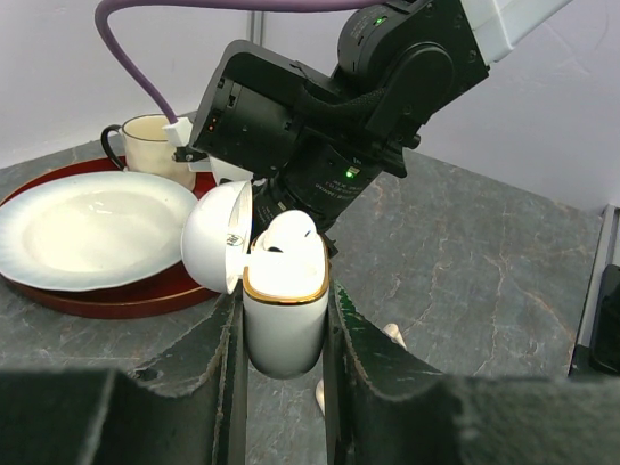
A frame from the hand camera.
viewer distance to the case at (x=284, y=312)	106 mm
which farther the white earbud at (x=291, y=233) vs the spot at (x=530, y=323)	the spot at (x=530, y=323)
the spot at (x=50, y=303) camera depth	388 mm
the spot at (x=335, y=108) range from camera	256 mm
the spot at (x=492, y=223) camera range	633 mm
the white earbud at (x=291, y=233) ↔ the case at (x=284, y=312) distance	33 mm
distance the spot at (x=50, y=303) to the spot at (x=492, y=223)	551 mm
